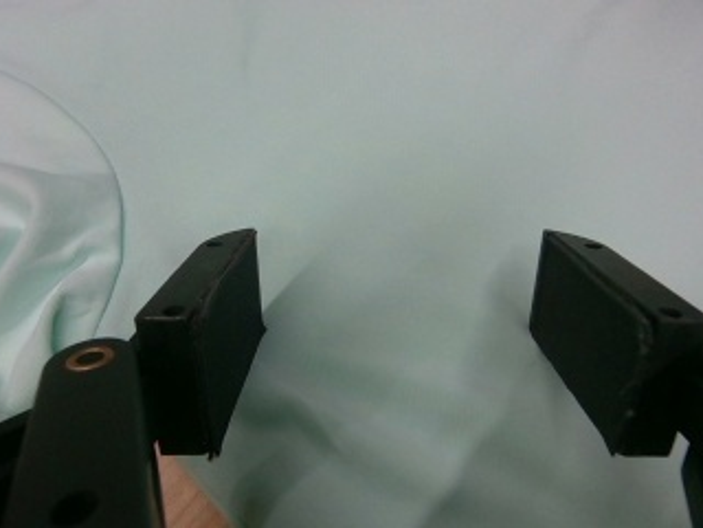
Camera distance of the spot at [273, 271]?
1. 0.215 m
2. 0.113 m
2.

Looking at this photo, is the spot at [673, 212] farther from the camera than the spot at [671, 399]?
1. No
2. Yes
2.

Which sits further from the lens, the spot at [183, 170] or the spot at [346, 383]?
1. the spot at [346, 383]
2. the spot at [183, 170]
2.

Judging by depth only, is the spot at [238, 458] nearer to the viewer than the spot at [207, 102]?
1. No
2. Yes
2.

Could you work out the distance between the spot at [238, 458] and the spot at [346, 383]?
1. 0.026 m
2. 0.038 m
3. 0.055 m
1.

